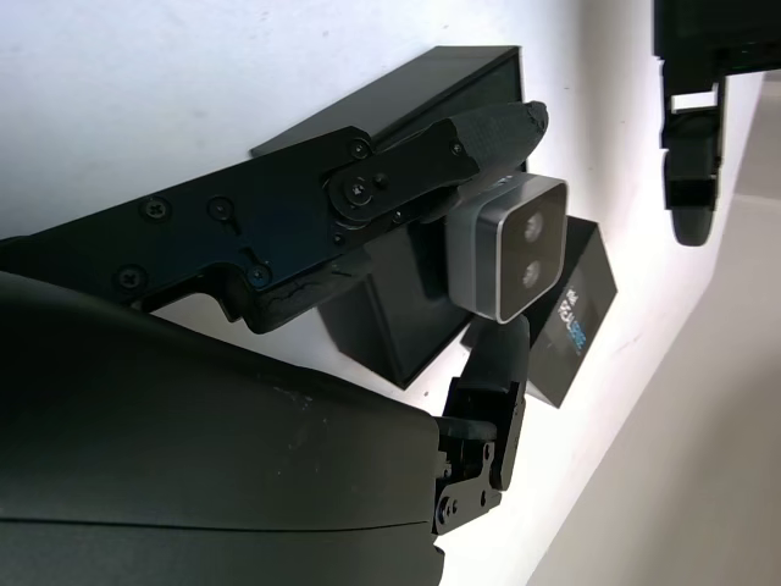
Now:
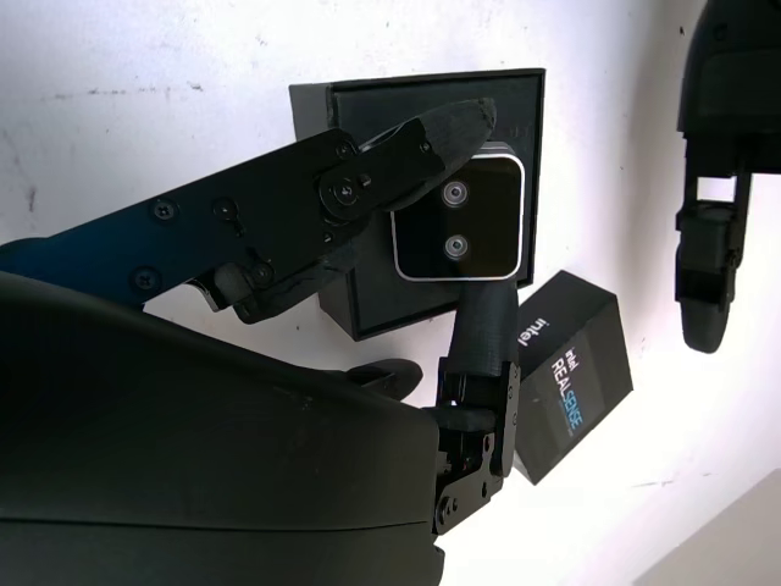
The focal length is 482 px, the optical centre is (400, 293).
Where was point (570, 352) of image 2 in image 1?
[570, 291]
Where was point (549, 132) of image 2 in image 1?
hidden
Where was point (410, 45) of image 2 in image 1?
[357, 48]
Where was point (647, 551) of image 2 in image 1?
[629, 395]
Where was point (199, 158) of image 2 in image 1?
hidden
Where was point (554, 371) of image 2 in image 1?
[560, 314]
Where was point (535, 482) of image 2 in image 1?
[556, 406]
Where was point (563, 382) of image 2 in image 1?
[568, 318]
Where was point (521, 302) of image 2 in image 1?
hidden
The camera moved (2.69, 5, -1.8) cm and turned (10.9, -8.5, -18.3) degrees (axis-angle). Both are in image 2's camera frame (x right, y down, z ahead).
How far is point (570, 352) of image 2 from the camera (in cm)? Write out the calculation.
Match in image 1: (570, 291)
Lens distortion: small
Without the rotation = (570, 291) rotated by (-10.9, 8.5, 18.3) degrees = (637, 457)
Parallax in y = 457 - 352 = 105 px
Pixels from centre = 457 - 293 = 164 px
Depth = (focal length * move down - pixels from centre * move ahead) / parallax = (482 * 5 - 164 * (-1.8)) / 105 = (2410 - (-295.2)) / 105 = 2705.2 / 105 = 25.8 cm
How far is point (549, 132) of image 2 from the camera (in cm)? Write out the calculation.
Match in image 1: hidden, so can't triangulate
Depth ~ 23.9 cm
